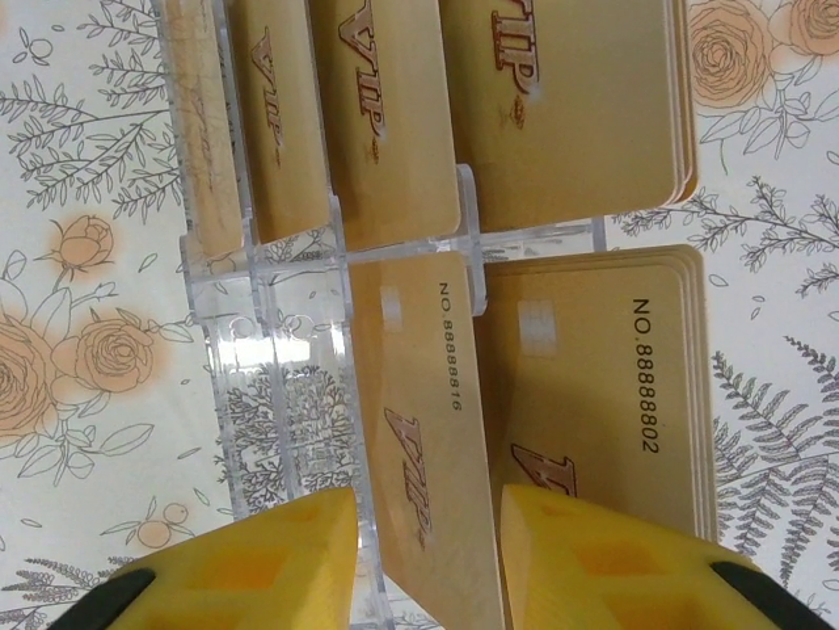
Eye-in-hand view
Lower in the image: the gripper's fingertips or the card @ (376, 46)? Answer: the gripper's fingertips
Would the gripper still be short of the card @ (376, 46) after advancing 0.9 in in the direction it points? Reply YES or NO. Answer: YES
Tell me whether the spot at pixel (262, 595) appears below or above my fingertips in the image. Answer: below
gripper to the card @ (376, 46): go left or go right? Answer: left
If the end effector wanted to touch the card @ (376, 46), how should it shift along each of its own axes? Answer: left 0.4 in, then up 3.0 in, then forward 1.8 in
